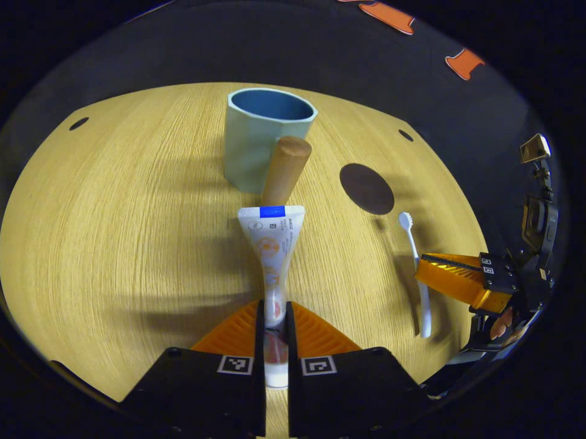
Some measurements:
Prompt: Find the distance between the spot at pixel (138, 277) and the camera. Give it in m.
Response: about 0.127 m

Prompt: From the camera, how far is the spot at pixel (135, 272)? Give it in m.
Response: about 0.128 m

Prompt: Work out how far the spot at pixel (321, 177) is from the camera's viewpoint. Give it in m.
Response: about 0.246 m

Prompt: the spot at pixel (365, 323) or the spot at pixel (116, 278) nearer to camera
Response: the spot at pixel (116, 278)

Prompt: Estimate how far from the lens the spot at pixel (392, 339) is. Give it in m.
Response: about 0.162 m

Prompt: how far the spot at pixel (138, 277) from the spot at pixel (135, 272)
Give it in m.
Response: about 0.006 m

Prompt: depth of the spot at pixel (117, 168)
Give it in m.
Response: about 0.169 m

